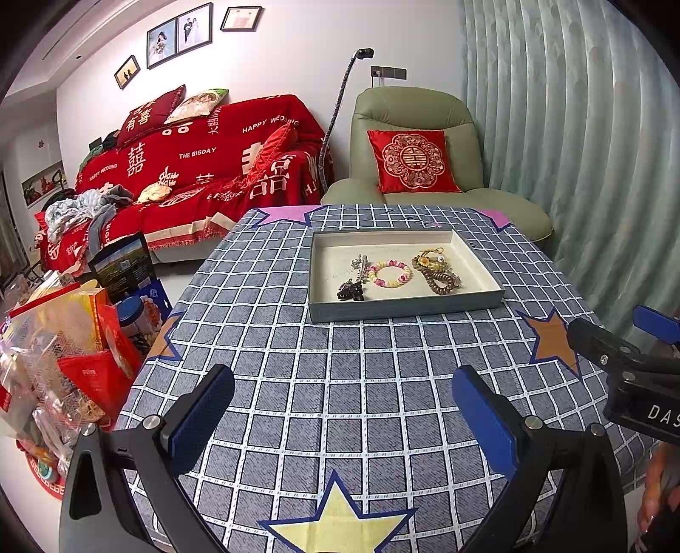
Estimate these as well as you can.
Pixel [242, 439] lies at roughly 8.6 in from the camera.
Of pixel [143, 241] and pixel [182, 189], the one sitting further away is pixel [182, 189].
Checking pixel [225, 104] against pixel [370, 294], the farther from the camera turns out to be pixel [225, 104].
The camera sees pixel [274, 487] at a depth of 7.2 in.
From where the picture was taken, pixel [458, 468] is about 7.4 in away.
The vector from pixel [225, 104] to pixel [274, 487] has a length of 86.2 in.
